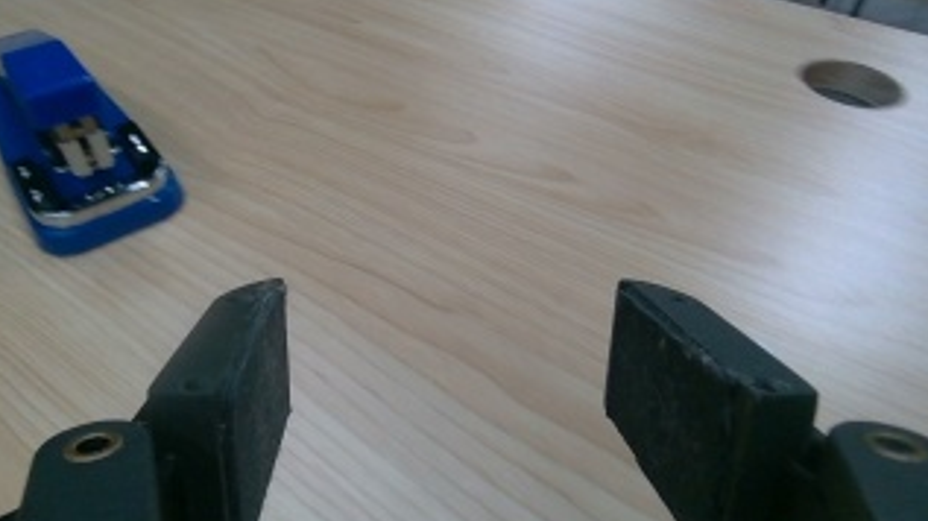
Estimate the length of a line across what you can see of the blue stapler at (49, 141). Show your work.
Actual span ≈ 5.1 cm
Edges: (5, 162), (122, 109)
Apparent span = √((122 − 5)² + (162 − 109)²) = 128 px
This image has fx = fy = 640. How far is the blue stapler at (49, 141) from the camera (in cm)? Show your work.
Distance from the camera = focal length × actual span / apparent span = 640 × 5.1 / 128 = 25.5 cm
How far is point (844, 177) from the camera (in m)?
0.28
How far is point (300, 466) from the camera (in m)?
0.18
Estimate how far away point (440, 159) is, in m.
0.28
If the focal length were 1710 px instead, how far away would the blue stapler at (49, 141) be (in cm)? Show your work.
Distance from the camera = focal length × actual span / apparent span = 1710 × 5.1 / 128 = 68.1 cm
